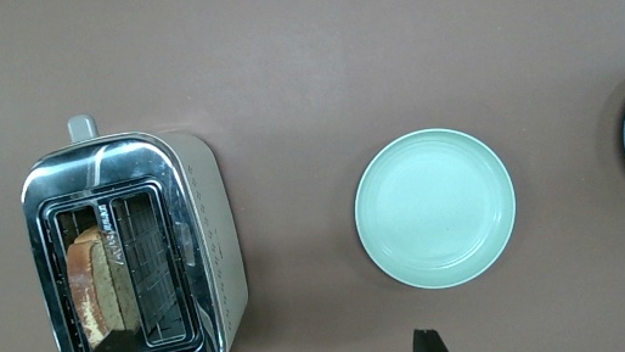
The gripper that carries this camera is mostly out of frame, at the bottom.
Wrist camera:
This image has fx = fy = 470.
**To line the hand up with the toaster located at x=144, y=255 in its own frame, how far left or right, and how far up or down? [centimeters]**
14.9 cm left; 5.6 cm down.

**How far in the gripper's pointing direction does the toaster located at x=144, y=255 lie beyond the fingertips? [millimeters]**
Approx. 295 mm.

